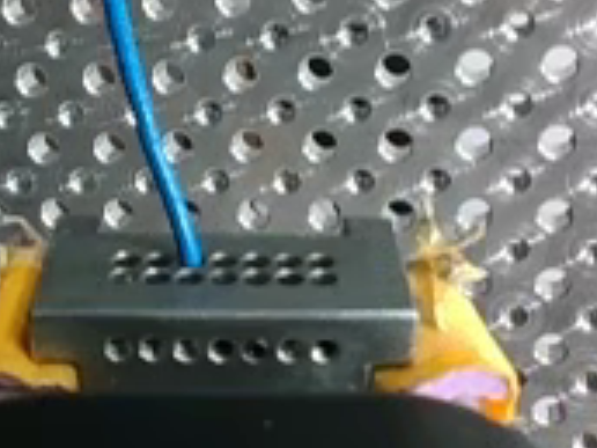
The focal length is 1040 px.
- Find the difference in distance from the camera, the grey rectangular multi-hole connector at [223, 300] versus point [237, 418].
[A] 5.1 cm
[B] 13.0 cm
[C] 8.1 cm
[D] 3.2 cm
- [D]
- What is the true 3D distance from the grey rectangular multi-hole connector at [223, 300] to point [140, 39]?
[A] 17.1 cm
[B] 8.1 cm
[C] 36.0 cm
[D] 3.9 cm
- [A]
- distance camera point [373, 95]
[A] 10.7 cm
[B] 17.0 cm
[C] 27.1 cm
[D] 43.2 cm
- [C]
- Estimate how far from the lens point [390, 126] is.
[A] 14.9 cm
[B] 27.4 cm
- [B]
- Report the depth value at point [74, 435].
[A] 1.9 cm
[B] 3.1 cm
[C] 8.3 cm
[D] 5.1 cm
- [C]
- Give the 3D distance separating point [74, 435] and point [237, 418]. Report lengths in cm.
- 1.3 cm
